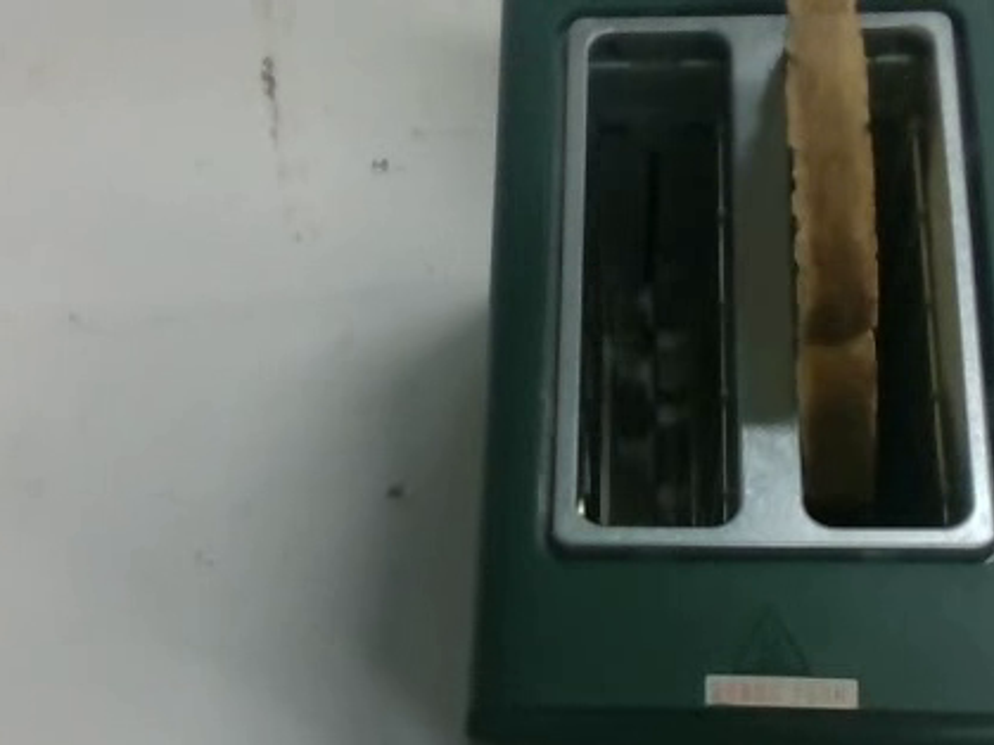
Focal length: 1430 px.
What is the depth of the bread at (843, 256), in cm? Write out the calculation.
Physical size ≈ 1.5 cm
Edge pixels: (792, 258), (875, 255)
Size in the image = √((875 − 792)² + (258 − 255)²) = 83 px
Distance from the camera = focal length × physical size ÷ size in the image = 1430 × 1.5 ÷ 83 = 25.8 cm
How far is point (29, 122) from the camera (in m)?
0.552
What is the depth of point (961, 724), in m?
0.287
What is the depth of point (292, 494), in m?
0.489
